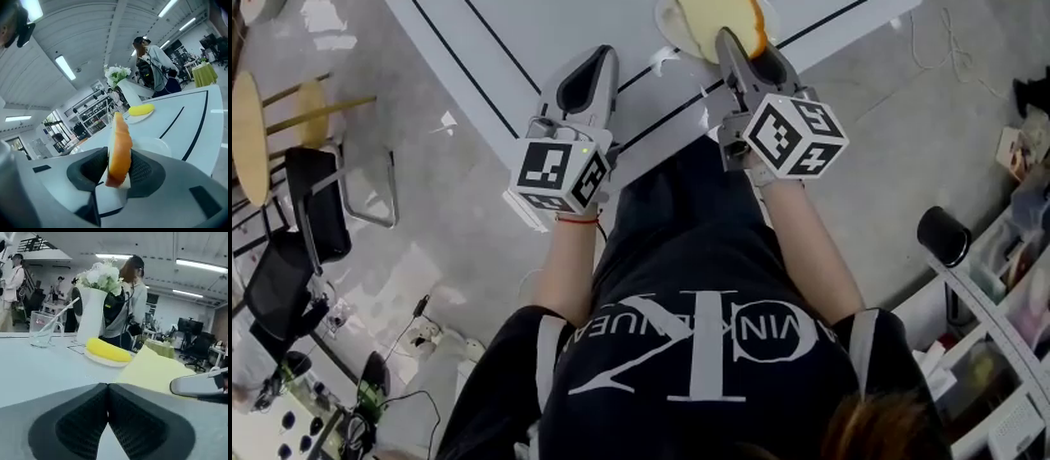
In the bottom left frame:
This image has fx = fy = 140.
**Depth reading at the spot at pixel (55, 372)?**
Looks like 0.29 m.

**which one is more distant the spot at pixel (150, 251) or the bread located at (108, 351)**
I think the spot at pixel (150, 251).

**distance from camera to the spot at pixel (81, 267)?**
That's 4.17 m.

**Let me know the depth of the spot at pixel (187, 244).**
Looks like 2.30 m.

**Compute the norm of the vector from the spot at pixel (81, 267) to the bread located at (108, 351).**
About 4.74 m apart.

**How far away does the spot at pixel (218, 289) sit from the point where this was shot?**
About 4.03 m.

